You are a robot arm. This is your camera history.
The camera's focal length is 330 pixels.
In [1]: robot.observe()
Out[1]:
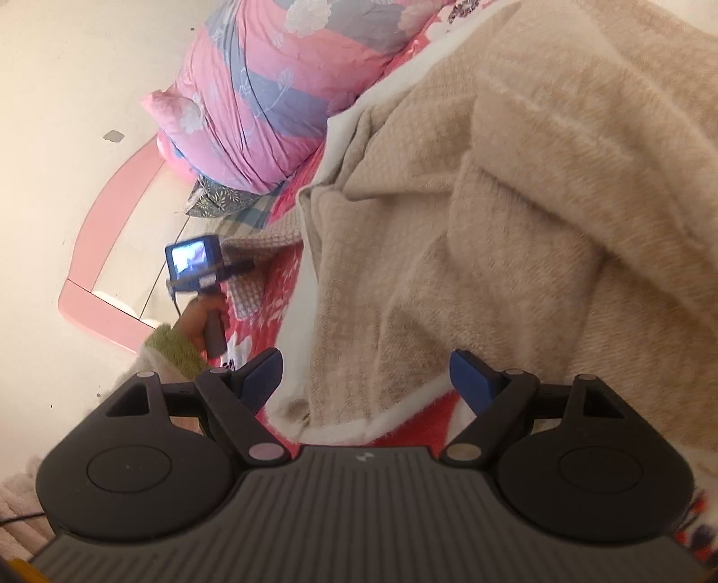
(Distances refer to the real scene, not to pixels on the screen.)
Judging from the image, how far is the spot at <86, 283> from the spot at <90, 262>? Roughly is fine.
7 cm
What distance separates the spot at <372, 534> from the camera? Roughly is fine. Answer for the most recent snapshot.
4 cm
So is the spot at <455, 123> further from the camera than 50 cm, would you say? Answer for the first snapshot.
No
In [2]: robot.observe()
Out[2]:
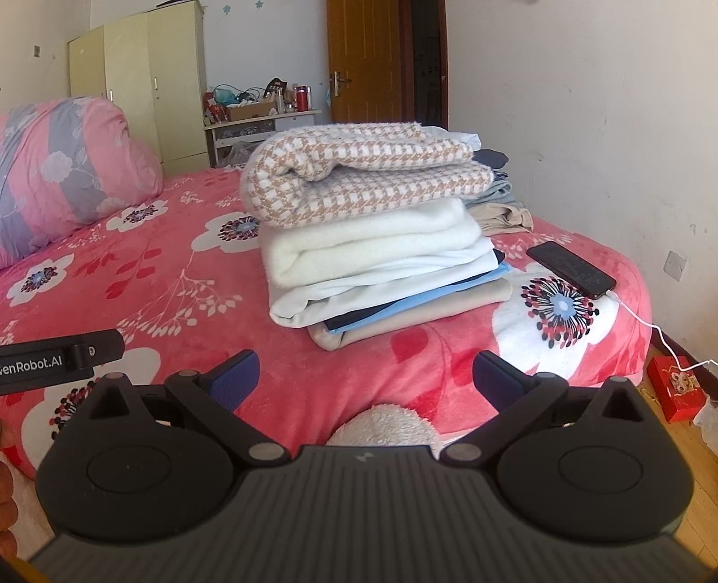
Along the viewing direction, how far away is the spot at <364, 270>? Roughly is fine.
34 cm
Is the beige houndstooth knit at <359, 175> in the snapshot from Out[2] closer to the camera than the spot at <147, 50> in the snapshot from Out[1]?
Yes
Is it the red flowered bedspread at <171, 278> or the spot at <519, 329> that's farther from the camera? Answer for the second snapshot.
The red flowered bedspread at <171, 278>
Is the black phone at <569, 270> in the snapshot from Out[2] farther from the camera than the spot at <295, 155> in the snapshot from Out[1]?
No
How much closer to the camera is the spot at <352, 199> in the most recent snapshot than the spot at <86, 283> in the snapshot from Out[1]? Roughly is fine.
52 cm
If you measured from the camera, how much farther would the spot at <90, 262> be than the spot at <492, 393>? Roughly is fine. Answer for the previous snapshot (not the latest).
73 cm
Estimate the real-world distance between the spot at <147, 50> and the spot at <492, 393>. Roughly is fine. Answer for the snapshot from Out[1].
180 cm
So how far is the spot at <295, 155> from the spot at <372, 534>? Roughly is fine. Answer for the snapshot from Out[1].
91 cm
